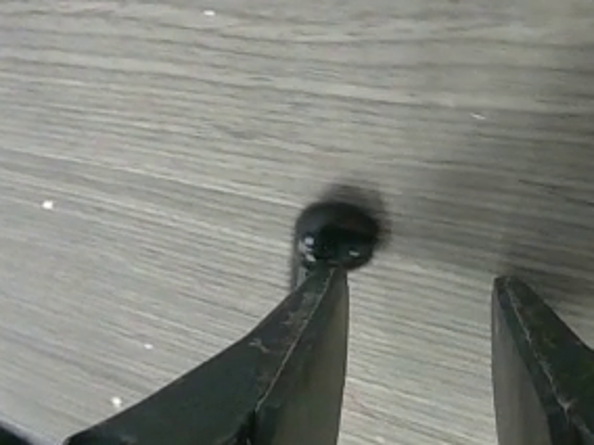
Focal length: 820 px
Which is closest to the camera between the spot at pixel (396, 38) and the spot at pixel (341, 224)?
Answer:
spot at pixel (396, 38)
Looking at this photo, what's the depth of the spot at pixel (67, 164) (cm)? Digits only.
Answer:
21.1
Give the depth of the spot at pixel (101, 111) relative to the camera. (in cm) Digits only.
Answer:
19.4
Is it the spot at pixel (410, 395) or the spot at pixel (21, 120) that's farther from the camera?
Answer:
spot at pixel (21, 120)
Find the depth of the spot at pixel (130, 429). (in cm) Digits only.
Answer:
8.1
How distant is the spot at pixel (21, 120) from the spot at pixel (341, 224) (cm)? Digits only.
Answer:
9.7
